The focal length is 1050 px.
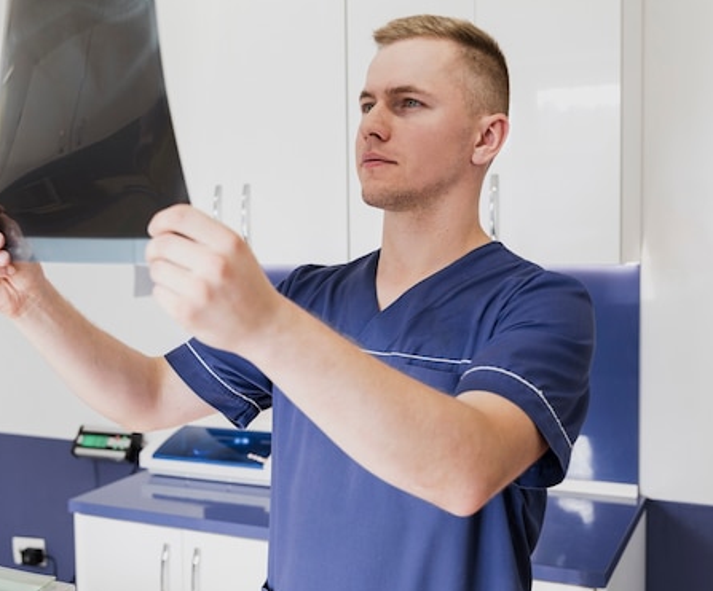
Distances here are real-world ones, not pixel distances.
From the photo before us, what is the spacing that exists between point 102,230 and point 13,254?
169 mm

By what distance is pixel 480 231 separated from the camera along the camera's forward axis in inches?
56.0

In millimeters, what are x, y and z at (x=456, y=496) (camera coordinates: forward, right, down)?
(944, 90, 180)

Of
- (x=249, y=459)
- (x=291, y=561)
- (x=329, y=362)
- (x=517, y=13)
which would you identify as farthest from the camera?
(x=249, y=459)

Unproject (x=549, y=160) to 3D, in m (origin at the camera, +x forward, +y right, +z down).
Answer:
(2.11, 0.38, -0.27)

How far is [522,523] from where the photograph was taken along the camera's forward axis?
1.30 meters

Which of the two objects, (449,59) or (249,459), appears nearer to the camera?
(449,59)

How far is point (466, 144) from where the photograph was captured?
1382 mm

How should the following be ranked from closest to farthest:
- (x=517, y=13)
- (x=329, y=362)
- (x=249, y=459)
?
(x=329, y=362) < (x=517, y=13) < (x=249, y=459)

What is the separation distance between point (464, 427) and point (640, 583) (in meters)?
1.56

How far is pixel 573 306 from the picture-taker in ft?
4.03

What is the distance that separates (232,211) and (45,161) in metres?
1.42

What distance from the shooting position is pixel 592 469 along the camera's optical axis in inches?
94.9

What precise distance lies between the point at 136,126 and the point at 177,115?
149 cm

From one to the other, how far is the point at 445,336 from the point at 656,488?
1256mm

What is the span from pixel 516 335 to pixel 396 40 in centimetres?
48

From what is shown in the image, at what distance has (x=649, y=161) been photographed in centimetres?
232

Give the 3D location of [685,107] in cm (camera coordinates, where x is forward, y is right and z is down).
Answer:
(228, 70, -40)

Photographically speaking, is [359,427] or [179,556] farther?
[179,556]

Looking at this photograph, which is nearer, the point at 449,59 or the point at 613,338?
the point at 449,59

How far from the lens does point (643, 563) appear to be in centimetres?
235

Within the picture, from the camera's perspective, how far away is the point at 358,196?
2.28 meters

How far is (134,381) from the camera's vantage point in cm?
134
